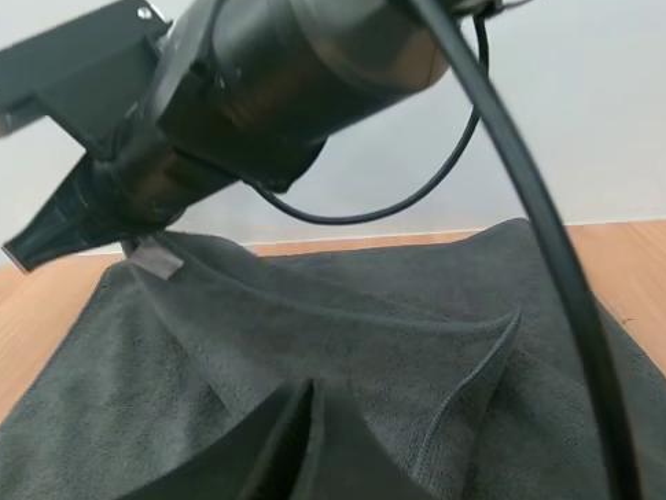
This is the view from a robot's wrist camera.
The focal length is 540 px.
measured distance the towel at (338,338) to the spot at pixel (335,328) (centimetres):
1.1
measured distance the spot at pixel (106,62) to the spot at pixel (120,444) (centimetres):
20.6
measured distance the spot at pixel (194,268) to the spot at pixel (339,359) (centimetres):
14.9
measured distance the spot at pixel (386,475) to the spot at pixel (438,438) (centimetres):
20.9
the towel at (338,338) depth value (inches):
14.1
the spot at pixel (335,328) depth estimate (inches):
14.4
